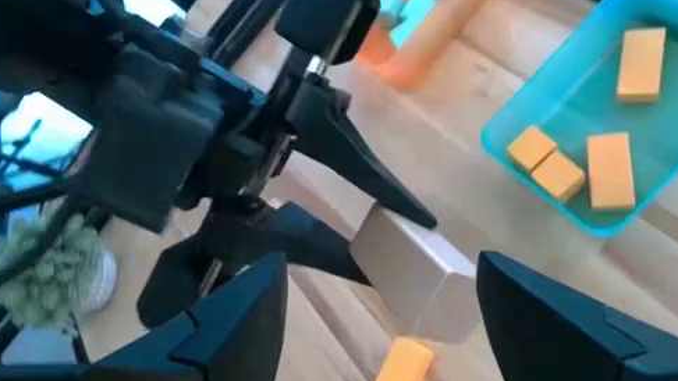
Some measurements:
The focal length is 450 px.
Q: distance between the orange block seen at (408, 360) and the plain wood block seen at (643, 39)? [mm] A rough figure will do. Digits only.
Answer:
338
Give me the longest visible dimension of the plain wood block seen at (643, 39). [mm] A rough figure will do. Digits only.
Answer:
63
